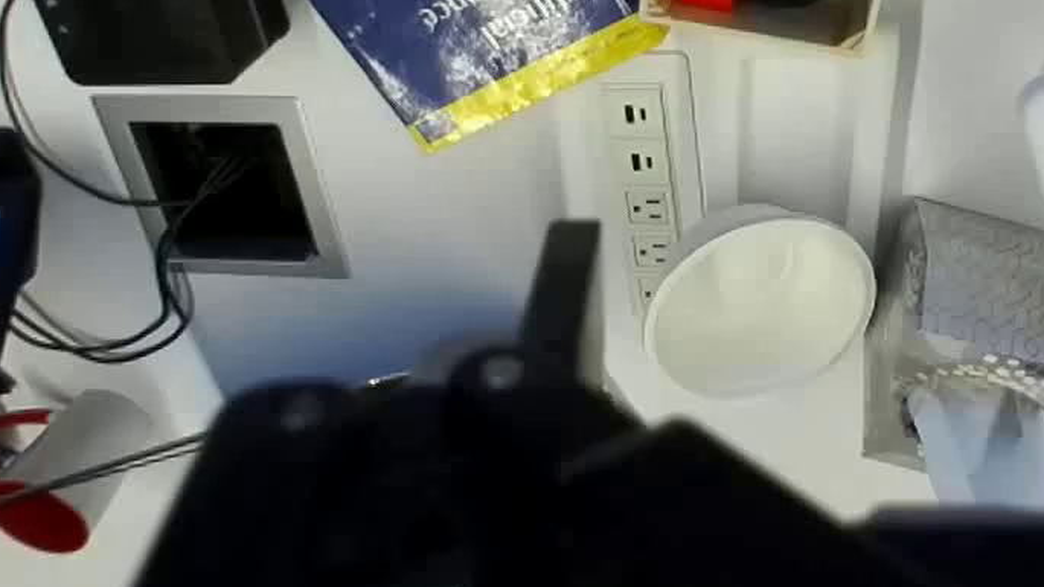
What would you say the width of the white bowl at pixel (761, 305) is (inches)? 5.5 in
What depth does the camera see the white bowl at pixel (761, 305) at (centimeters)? Around 80.9 cm.
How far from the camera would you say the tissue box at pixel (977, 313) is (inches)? Roughly 27.5 in.
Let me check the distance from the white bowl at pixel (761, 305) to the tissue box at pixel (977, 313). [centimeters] My estimate is 16.9 cm.
